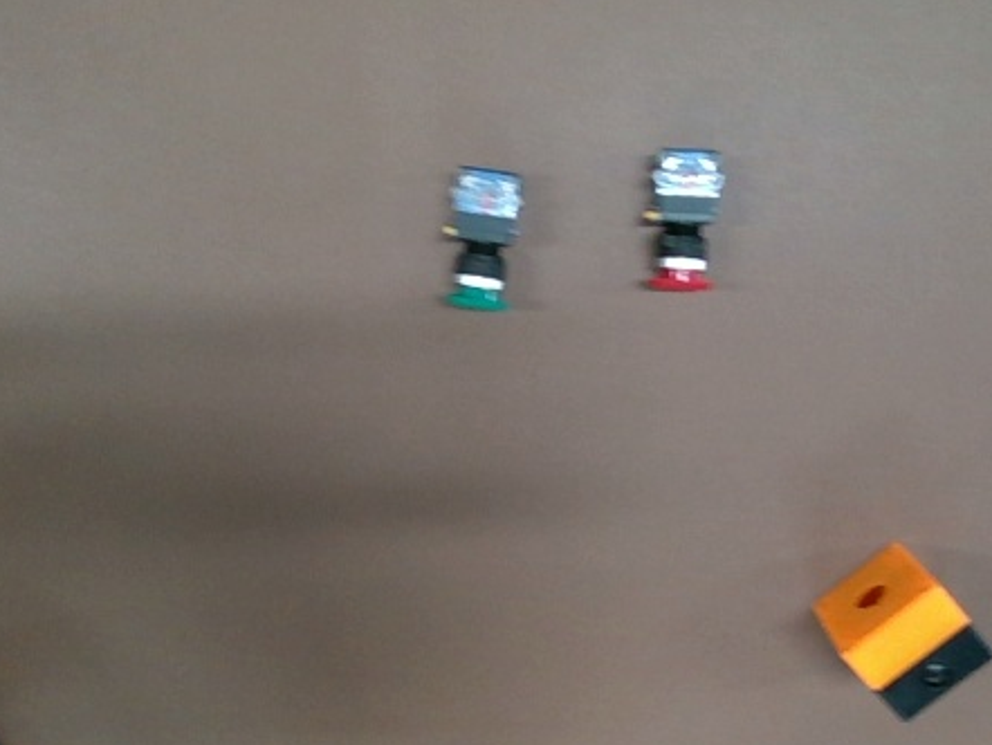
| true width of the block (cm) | 7.5 |
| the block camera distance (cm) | 52.1 |
